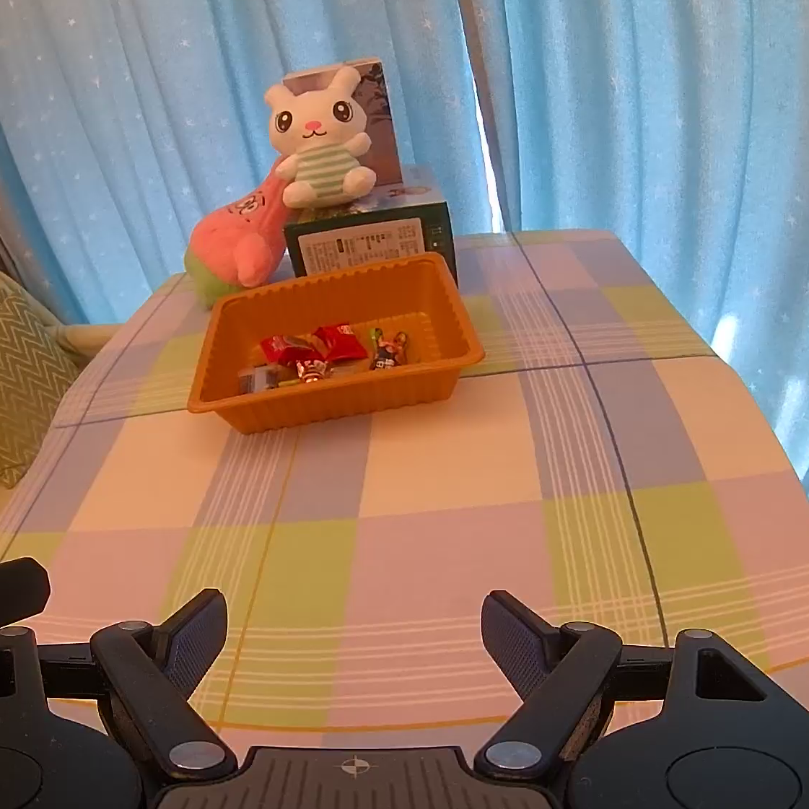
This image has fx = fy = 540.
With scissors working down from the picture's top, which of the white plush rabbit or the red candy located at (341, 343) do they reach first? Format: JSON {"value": "the white plush rabbit"}
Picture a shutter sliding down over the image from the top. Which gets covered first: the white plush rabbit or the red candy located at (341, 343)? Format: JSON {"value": "the white plush rabbit"}
